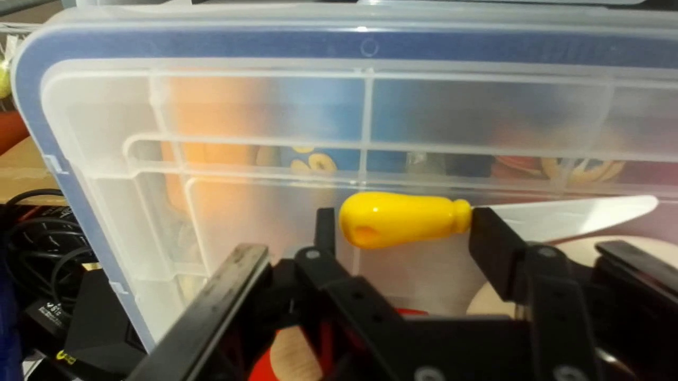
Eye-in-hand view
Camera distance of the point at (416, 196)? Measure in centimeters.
17.8

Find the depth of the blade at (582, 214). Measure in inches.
6.6

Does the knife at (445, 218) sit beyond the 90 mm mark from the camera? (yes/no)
Yes.

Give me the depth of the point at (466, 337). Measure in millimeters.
87

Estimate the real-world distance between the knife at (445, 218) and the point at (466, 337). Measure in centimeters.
7.8

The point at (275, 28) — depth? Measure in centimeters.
14.1

